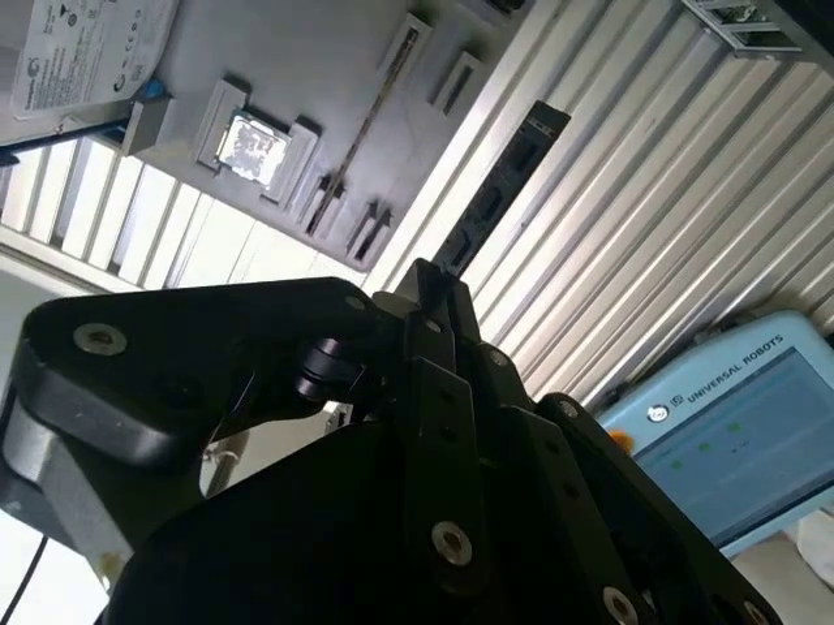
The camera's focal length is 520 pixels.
So how long's the ram in cm? Roughly is fine. Reply in plain English. Answer: 5 centimetres, roughly.
